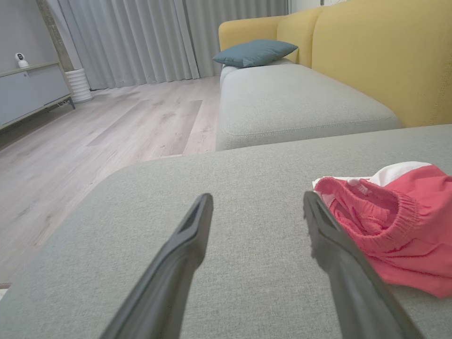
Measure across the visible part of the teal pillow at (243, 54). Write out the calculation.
Physical size ~ 64.9 cm
Opposite edges: (213, 58), (297, 48)
Apparent size = sqrt((297 - 213)**2 + (58 - 48)**2) = 85 px
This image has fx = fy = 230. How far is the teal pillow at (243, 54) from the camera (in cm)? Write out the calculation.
Distance = focal length * physical size / apparent size = 230 * 64.9 / 85 = 175.6 cm
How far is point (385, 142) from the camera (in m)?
0.434
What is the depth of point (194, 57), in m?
3.364
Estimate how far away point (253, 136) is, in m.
0.649
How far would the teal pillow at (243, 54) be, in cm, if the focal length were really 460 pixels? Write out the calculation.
Distance = focal length * physical size / apparent size = 460 * 64.9 / 85 = 351.2 cm
